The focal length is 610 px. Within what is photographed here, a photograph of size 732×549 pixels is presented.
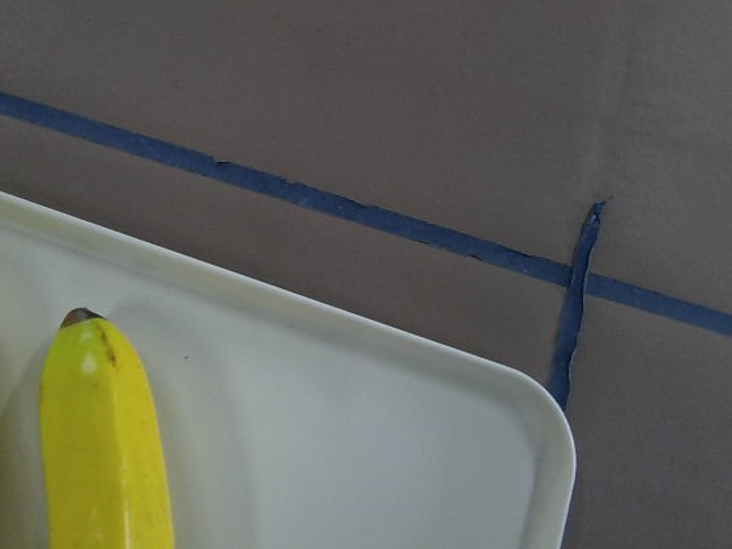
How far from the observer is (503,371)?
24.5 centimetres

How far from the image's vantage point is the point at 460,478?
0.784 feet

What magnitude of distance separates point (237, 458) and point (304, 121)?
14.6 centimetres

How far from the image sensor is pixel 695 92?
0.304 m

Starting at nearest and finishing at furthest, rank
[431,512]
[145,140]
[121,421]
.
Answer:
[121,421] → [431,512] → [145,140]

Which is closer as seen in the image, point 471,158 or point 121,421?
point 121,421

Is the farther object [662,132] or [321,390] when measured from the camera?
[662,132]

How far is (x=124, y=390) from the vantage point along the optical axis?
206 mm

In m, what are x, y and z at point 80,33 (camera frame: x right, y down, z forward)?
(-0.128, -0.108, 0.270)

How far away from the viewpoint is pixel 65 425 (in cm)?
20.0

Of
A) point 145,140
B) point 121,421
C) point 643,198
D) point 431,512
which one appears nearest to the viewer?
point 121,421

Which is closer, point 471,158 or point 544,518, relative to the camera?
point 544,518

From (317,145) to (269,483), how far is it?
14.3 cm

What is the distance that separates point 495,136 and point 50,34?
205 millimetres

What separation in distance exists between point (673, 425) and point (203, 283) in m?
0.204

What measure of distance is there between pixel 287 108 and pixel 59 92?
0.098 metres

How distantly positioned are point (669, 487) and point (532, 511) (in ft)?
0.203

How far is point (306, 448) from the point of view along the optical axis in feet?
0.773

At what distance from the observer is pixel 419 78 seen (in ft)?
0.939

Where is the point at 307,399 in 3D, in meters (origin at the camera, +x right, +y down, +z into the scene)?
(-0.023, 0.049, 0.240)

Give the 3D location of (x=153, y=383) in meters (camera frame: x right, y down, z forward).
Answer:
(-0.082, 0.042, 0.236)

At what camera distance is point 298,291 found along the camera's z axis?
25.3 centimetres

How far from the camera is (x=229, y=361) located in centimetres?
24.0
